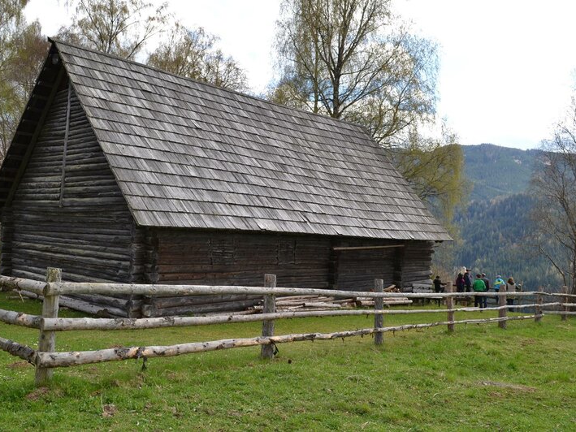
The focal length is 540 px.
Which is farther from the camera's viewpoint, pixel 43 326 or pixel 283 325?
pixel 283 325

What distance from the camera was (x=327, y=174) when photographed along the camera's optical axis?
59.0 ft

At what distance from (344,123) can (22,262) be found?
527 inches

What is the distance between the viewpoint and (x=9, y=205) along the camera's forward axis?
1596cm

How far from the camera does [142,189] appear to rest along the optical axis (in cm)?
1153

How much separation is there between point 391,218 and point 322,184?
115 inches

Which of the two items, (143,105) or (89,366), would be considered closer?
(89,366)

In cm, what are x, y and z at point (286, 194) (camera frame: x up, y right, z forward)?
(61, -5, 1528)

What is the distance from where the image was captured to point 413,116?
2852cm

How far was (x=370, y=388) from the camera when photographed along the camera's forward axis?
21.7 ft

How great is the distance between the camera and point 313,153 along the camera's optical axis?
61.6ft

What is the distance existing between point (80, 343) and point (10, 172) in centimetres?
871

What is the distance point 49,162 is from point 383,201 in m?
10.9

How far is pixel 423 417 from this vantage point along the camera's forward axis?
5785 mm

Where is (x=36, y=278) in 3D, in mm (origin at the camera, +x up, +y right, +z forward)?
(-1743, -7049, 15012)

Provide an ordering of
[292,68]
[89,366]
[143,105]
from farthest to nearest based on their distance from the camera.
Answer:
[292,68], [143,105], [89,366]

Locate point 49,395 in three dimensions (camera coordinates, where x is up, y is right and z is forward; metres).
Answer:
(-1.67, -2.21, 4.96)

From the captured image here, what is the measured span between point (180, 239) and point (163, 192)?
3.73 feet

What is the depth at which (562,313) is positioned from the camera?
62.4 ft

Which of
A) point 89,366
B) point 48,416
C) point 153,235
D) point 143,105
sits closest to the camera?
point 48,416

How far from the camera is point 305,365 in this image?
7.34m

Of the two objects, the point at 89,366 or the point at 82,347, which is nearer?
the point at 89,366

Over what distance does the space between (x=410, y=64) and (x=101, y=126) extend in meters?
20.2
